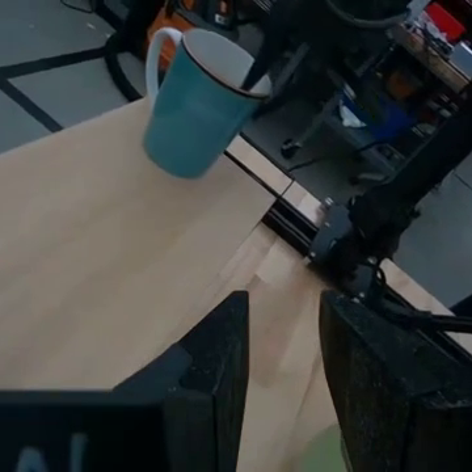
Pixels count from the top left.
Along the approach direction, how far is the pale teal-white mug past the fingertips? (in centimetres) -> About 30.7 cm.
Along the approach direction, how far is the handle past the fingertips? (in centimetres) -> About 30.7 cm.
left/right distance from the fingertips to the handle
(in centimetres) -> Left 8.0 cm.
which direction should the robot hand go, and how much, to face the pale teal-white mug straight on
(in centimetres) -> Left 5.5 cm and up 3.6 cm.
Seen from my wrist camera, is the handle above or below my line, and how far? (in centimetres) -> Up 9.9 cm.
